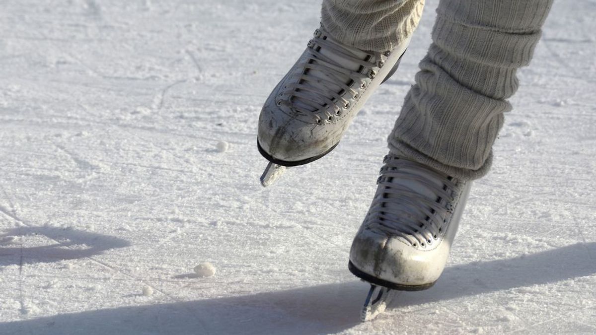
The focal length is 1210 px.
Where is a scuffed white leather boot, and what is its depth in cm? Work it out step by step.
Position in the image: (321, 100)
Opposite edges: (262, 178), (408, 40)
Size in the image = √((408 − 262)² + (178 − 40)²) = 201 px
True size ≈ 22.2 cm
Distance from the camera = focal length × true size ÷ size in the image = 1210 × 22.2 ÷ 201 = 133.6 cm
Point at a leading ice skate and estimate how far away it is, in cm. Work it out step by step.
Position in the image: (406, 231)
Opposite edges: (364, 320), (433, 169)
Size in the image = √((433 − 364)² + (320 − 169)²) = 166 px
True size ≈ 16.8 cm
Distance from the camera = focal length × true size ÷ size in the image = 1210 × 16.8 ÷ 166 = 122.5 cm
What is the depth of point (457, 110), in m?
1.228
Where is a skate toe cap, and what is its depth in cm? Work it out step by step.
Position in the image: (395, 260)
Opposite edges: (351, 248), (441, 272)
Size in the image = √((441 − 351)² + (272 − 248)²) = 93 px
True size ≈ 9.2 cm
Distance from the camera = focal length × true size ÷ size in the image = 1210 × 9.2 ÷ 93 = 119.7 cm
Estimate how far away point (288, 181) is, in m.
1.554
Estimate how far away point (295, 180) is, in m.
1.561
